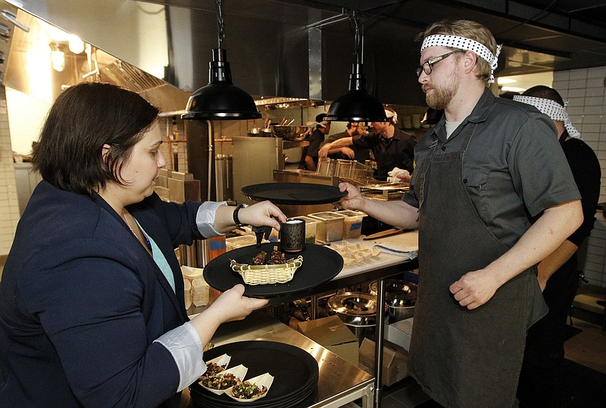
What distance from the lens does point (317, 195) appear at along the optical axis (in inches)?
72.8

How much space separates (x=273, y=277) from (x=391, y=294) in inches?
68.1

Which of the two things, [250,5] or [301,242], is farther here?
[250,5]

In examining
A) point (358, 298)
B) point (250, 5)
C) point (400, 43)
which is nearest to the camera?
point (250, 5)

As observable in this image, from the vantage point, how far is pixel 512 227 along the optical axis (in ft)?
5.43

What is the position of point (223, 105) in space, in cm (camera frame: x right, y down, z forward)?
(-34, -43, 176)

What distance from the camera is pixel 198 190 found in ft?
15.3

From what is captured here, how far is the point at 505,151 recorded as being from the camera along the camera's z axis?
1600 mm

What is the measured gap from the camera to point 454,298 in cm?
170

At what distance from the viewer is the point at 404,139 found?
16.3 feet

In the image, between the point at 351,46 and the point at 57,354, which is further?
the point at 351,46

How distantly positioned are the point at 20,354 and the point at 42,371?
0.07 metres

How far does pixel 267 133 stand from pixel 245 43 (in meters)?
3.11

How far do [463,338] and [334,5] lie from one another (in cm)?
213

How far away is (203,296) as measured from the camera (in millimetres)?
1942

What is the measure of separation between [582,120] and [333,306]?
12.1ft

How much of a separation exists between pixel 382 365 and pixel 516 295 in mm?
1236

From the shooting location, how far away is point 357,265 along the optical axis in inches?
91.3

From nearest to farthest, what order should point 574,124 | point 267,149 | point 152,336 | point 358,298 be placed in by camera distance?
point 152,336, point 358,298, point 574,124, point 267,149

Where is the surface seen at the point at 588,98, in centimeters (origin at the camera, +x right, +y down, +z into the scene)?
(313, -116, 442)

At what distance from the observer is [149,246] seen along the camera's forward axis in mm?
1316

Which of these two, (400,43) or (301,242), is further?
(400,43)

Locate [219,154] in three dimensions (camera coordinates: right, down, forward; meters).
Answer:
(-1.33, -0.79, 6.43)
